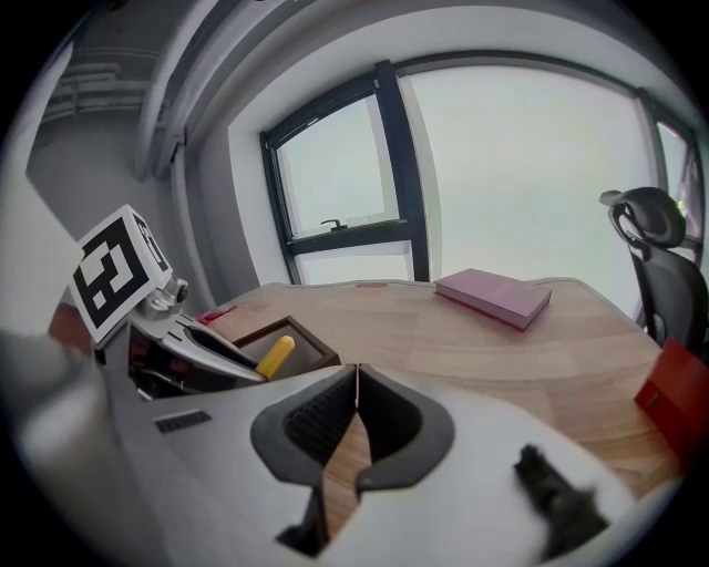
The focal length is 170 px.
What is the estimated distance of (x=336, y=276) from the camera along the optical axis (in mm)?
1132

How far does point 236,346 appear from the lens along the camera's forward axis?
0.180 metres

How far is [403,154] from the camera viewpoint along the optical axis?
2.031 feet

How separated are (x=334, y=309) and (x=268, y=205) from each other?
100.1 cm

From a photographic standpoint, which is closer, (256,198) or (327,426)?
(327,426)

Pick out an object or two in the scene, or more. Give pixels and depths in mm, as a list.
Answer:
- screwdriver handle (275,356): 155 mm

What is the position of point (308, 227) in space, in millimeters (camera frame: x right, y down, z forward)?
(-342, -387, 1104)

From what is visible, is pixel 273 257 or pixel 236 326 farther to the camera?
pixel 273 257

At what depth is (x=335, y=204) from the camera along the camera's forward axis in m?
0.955

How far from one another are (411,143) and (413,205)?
0.282 m

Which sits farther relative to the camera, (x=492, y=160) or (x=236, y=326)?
(x=492, y=160)

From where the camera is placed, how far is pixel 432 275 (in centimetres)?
80.4

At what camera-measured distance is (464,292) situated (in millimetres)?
332

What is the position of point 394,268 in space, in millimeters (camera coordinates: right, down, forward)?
(209, -83, 927)

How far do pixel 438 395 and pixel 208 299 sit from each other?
5.560ft

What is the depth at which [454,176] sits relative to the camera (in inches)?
25.24

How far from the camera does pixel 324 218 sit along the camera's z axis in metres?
1.026

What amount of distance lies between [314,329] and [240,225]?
918 millimetres
